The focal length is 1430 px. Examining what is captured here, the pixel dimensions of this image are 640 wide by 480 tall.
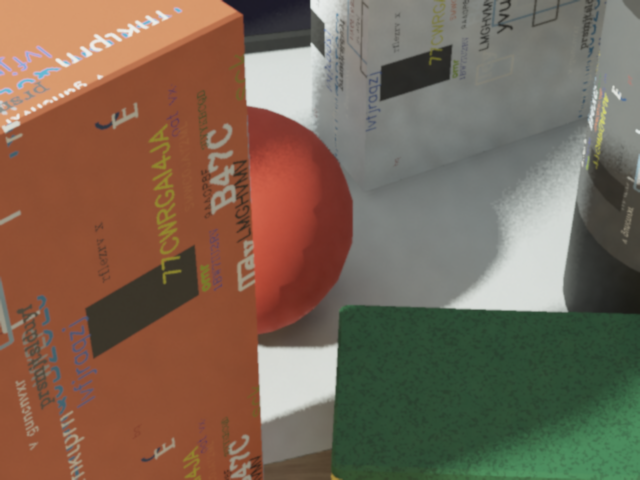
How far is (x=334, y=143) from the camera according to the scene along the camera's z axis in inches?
20.36

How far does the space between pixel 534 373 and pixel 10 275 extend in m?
0.170

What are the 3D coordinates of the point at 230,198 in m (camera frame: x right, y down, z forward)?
(-0.019, -0.009, 0.311)

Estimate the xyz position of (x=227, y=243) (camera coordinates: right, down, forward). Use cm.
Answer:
(-2.1, 0.1, 31.9)

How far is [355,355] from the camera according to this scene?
1.310ft

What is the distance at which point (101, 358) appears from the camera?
1.014 ft

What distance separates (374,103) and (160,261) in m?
0.190

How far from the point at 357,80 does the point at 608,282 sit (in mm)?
111

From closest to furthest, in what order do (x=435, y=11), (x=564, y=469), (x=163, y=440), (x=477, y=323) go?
(x=163, y=440)
(x=564, y=469)
(x=477, y=323)
(x=435, y=11)

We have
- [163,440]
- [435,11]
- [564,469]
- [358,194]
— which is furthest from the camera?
[358,194]

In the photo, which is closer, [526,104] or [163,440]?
[163,440]

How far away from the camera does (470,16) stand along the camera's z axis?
477 millimetres

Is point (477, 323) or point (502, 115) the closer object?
point (477, 323)

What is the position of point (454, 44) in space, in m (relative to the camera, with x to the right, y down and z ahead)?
(0.045, -0.066, 0.481)

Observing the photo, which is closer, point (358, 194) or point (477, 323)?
point (477, 323)

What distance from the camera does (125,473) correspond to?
33.8 centimetres

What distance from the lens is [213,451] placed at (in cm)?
36.0

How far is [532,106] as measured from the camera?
51.9 centimetres

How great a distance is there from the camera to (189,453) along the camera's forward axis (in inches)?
13.88

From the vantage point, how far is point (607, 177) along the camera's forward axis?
1.354 feet

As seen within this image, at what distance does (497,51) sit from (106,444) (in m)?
0.229

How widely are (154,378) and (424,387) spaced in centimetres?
9.3

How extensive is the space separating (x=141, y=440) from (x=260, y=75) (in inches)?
9.84
